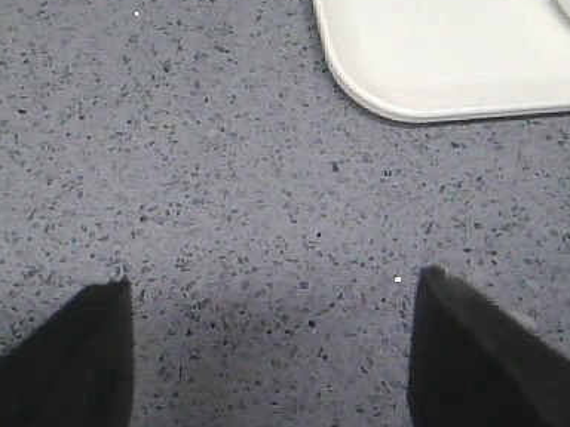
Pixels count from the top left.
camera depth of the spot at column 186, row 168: 25.9 centimetres
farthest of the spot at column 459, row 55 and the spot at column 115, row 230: the spot at column 459, row 55
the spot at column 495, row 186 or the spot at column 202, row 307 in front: the spot at column 202, row 307
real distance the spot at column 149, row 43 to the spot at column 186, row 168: 5.5 centimetres
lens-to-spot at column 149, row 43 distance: 27.6 centimetres
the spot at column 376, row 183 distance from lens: 26.9 centimetres
